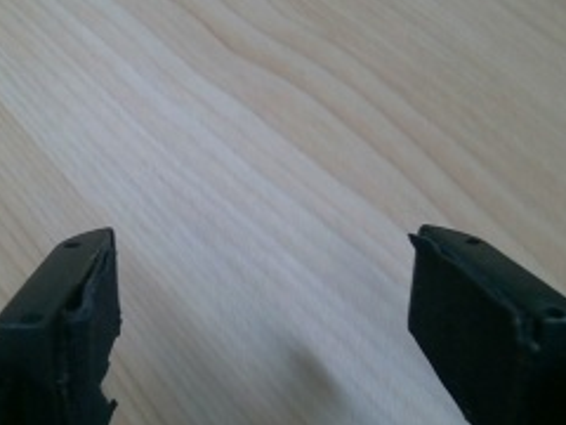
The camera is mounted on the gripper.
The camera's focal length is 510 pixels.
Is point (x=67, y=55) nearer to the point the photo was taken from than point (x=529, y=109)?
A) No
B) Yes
B

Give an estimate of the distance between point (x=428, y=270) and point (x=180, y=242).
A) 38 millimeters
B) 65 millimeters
B

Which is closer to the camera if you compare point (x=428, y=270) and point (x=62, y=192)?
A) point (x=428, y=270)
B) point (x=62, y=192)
A

